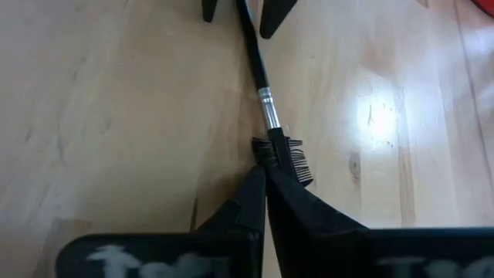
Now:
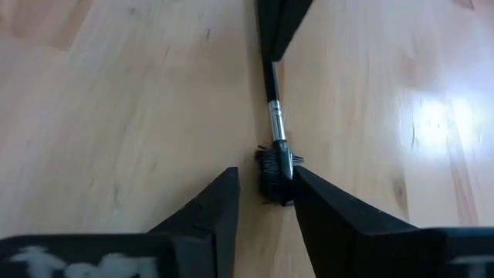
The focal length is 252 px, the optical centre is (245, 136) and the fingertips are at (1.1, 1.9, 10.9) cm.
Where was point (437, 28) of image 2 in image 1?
[397, 18]
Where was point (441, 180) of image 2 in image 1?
[389, 161]
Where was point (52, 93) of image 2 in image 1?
out of view
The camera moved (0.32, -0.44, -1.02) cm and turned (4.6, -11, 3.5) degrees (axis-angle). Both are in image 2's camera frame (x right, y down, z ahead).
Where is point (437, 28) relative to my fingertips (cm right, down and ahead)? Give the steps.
In image 1: (397, 18)
Lens distortion: small
Corrected for the turn = (397, 18) rotated by (-4.6, 11, -3.5) degrees = (456, 15)
Disparity in x = 456 - 437 = 19 px
Pixels from centre = 456 - 245 = 211 px
Depth = (focal length × move right - pixels from centre × move ahead) / disparity = (252 × 0.32 - 211 × (-1.02)) / 19 = (80.64 - (-215.22)) / 19 = 295.86 / 19 = 15.6 cm
Right of the camera ≈ 12.1 cm
Down from the camera ≈ -6.8 cm
From the fingertips = (right, down, depth) - fingertips = (12.1, -6.8, 15.6) - (1.1, 1.9, 10.9) = (11.0, -8.7, 4.7) cm
Is that point where the fingertips would close? no
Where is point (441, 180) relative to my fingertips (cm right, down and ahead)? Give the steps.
In image 1: (389, 161)
Lens distortion: small, but the shift is too small to rely on once the turn is undone
Depth ≈ 12.4 cm
Right of the camera ≈ 9.8 cm
Down from the camera ≈ 2.2 cm
From the fingertips = (right, down, depth) - fingertips = (9.8, 2.2, 12.4) - (1.1, 1.9, 10.9) = (8.7, 0.3, 1.5) cm
Is that point where the fingertips would close? no
